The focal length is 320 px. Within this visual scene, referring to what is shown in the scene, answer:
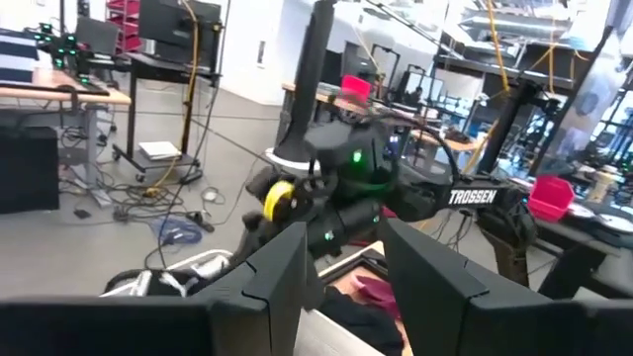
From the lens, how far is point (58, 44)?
205.3cm

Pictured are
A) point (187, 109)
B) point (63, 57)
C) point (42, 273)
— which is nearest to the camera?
point (42, 273)

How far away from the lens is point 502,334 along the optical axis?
0.049 meters

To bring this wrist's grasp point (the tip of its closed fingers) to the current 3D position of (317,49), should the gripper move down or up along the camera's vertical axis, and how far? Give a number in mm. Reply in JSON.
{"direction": "up", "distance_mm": 814}

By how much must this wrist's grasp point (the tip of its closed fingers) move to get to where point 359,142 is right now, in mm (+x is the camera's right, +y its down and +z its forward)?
(28, -56, 197)

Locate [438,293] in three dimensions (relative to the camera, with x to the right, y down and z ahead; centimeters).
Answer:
(2.6, 2.4, 6.9)

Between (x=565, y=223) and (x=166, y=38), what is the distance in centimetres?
271.9

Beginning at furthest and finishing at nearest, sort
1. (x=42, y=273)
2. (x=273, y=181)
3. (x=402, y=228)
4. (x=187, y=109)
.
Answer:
(x=187, y=109) > (x=42, y=273) > (x=273, y=181) > (x=402, y=228)

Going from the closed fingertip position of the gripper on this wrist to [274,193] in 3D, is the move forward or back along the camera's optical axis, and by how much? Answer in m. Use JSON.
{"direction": "forward", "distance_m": 0.194}

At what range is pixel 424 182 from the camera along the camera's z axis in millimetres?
362

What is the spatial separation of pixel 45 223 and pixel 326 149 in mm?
2291

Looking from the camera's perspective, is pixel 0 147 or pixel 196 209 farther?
pixel 196 209

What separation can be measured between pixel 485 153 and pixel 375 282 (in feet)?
2.231

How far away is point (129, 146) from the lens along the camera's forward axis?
8.892 ft

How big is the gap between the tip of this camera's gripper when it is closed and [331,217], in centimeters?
20.8

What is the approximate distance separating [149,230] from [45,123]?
0.915 metres

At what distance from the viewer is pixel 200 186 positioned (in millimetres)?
2797

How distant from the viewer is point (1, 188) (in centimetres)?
182.5

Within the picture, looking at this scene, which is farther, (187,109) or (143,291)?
(187,109)

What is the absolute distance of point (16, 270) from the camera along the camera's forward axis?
1.540 m

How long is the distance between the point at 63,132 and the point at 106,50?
2.195 feet

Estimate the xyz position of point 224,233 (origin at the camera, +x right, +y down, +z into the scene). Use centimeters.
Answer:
(-66.8, 37.0, 225.0)

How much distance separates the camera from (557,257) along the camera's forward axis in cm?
96.0

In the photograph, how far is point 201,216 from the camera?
233.5 cm

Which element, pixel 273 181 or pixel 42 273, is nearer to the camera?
pixel 273 181

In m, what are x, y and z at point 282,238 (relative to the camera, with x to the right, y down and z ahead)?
(-0.010, 0.016, 0.089)

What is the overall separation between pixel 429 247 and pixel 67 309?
0.073 metres
